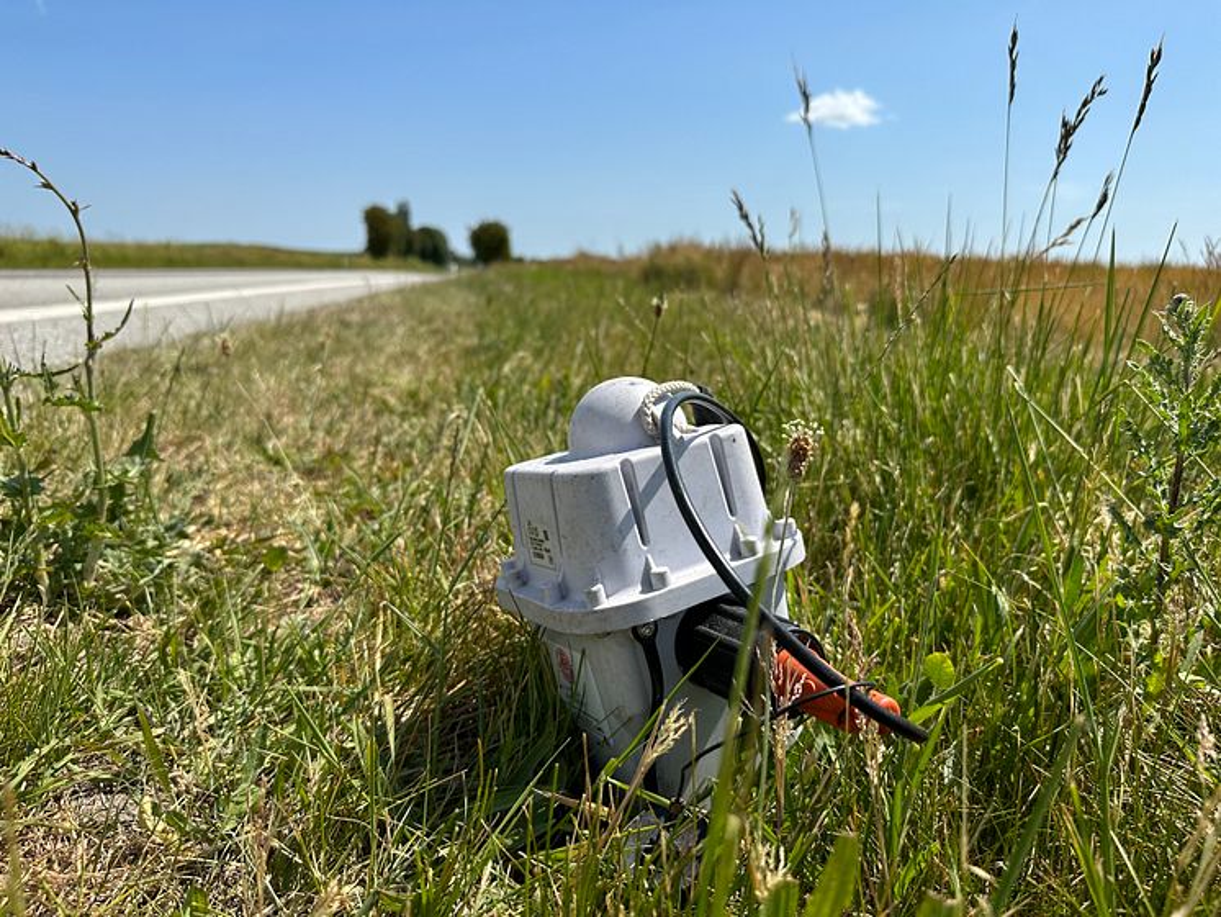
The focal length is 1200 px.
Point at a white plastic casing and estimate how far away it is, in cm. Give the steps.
Position in the image: (634, 562)
Edge pixels: (627, 778), (640, 379)
Span in the image = √((640 − 627)² + (778 − 379)²) = 399 px
Actual span ≈ 26.2 cm
Depth = focal length × actual span / span in the image = 1200 × 26.2 / 399 = 78.8 cm
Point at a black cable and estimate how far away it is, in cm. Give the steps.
Position in the image: (737, 582)
Edge pixels: (658, 424), (907, 739)
Span in the image = √((907 − 658)² + (739 − 424)²) = 402 px
Actual span ≈ 24.3 cm
Depth = focal length × actual span / span in the image = 1200 × 24.3 / 402 = 72.5 cm
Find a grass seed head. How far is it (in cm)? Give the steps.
Position in the image: (1148, 84)
Edge pixels: (1135, 131), (1159, 41)
Span in the image = √((1159 − 1135)² + (131 − 41)²) = 93 px
Actual span ≈ 6.9 cm
Depth = focal length × actual span / span in the image = 1200 × 6.9 / 93 = 89.0 cm
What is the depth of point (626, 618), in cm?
74.5
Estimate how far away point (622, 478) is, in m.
0.758
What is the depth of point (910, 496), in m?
1.095
